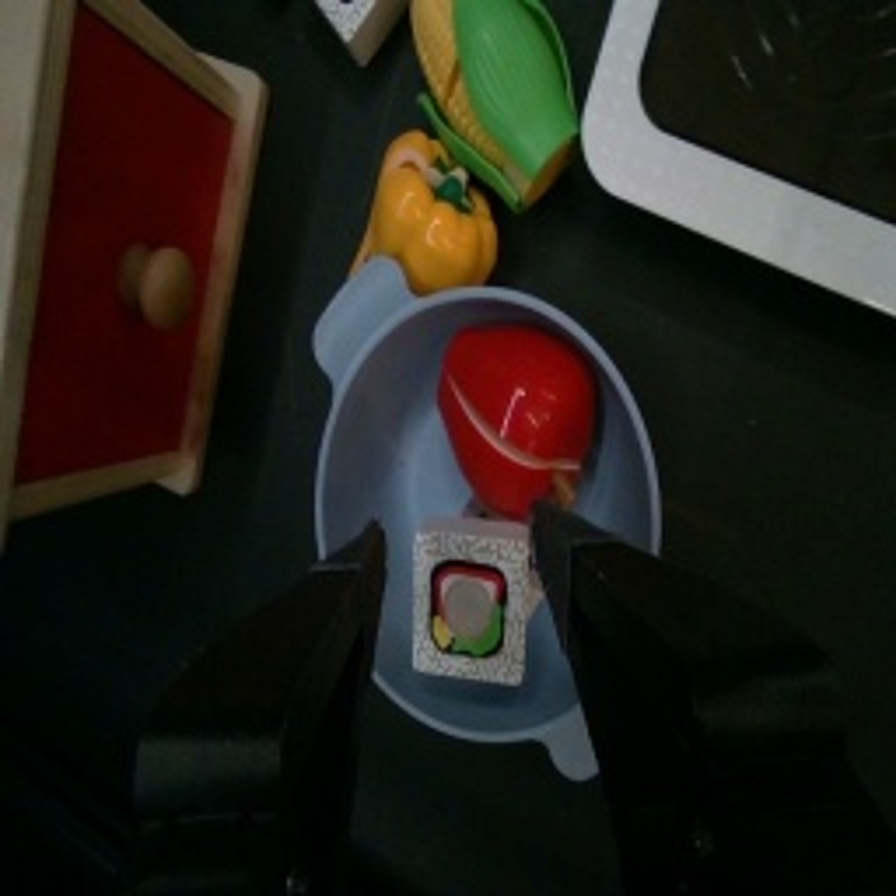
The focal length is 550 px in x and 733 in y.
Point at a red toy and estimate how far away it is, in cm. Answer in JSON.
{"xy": [530, 397], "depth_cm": 19.0}
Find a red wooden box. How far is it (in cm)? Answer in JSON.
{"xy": [127, 253], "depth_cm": 21.8}
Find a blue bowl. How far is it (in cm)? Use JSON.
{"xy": [390, 470], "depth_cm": 24.0}
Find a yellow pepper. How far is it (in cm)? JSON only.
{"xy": [428, 222], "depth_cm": 20.9}
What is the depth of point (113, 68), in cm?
19.2
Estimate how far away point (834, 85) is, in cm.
18.7
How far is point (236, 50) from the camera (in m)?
0.259
